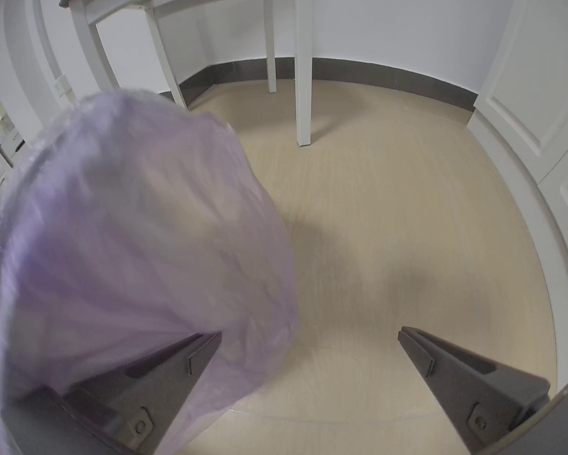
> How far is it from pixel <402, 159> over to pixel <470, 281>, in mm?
A string stretched from pixel <402, 159> to pixel <470, 281> would measure 296mm.
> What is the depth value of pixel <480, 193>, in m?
The range from the camera to pixel <480, 193> is 0.313m.
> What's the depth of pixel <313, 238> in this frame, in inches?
The distance from the camera to pixel <313, 238> is 11.6in.
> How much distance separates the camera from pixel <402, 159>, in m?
Pixel <402, 159> sits 0.381m from the camera.
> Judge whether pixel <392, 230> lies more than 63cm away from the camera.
Nope
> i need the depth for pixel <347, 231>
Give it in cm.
Pixel <347, 231> is at a depth of 29.6cm.
